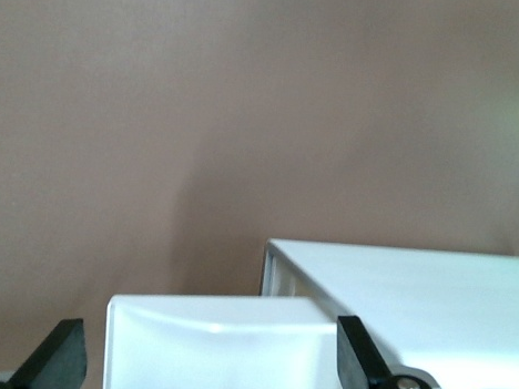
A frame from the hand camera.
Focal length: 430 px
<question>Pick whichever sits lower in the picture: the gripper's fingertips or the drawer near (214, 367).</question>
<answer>the drawer near (214, 367)</answer>
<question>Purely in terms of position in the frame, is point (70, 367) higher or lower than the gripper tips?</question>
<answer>lower</answer>
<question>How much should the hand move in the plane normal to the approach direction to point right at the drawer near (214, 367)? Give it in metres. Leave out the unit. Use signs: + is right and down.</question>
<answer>[-0.007, 0.117]</answer>
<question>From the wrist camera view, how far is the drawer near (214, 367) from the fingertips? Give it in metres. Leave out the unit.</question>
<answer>0.200</answer>
